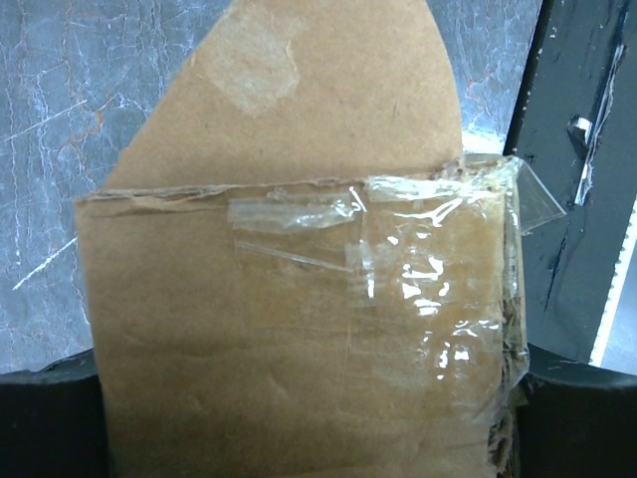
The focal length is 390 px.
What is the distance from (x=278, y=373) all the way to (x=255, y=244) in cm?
2.2

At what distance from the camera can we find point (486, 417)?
71 millimetres

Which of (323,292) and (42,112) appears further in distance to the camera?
(42,112)

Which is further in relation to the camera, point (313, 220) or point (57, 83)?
point (57, 83)

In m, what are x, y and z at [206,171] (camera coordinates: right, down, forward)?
(-0.020, -0.012, 0.066)

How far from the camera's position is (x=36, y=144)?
265mm

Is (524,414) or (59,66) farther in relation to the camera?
(59,66)

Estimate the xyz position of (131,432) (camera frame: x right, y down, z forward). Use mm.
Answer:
(-33, 33, 66)

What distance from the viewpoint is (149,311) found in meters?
0.064

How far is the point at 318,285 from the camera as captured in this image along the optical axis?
0.215 feet

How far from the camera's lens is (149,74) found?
26.8cm

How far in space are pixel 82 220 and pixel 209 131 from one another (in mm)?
26

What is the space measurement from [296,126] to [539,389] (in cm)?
6.1

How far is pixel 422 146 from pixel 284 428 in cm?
5.4

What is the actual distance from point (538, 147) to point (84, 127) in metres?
0.338

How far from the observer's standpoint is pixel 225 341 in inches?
2.56

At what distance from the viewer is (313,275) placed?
0.214 feet

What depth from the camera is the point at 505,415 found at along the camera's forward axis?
0.235ft

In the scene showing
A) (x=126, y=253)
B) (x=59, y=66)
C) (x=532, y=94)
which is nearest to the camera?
(x=126, y=253)

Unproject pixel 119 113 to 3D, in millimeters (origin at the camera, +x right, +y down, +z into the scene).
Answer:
(-142, -88, 269)

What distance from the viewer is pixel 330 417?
0.067 meters

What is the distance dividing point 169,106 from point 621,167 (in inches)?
14.47

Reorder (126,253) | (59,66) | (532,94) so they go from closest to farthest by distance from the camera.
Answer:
(126,253) < (59,66) < (532,94)
